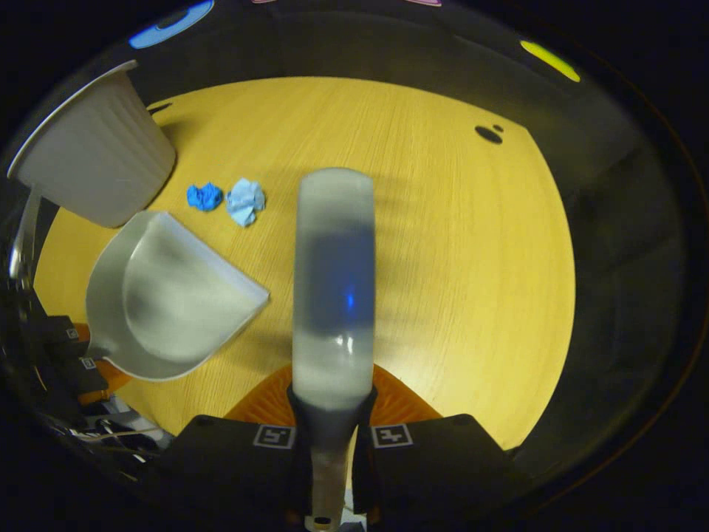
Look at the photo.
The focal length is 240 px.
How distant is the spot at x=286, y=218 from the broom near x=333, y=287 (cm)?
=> 16.3 centimeters
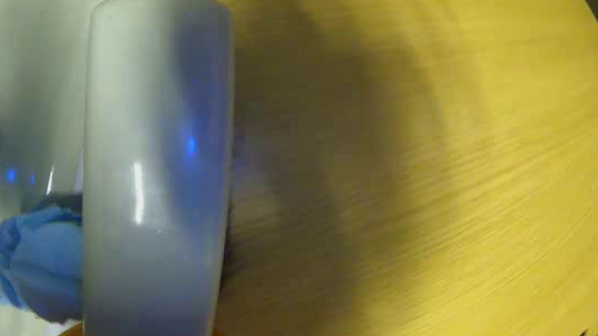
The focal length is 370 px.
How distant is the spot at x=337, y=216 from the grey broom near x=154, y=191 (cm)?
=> 9.5 centimeters
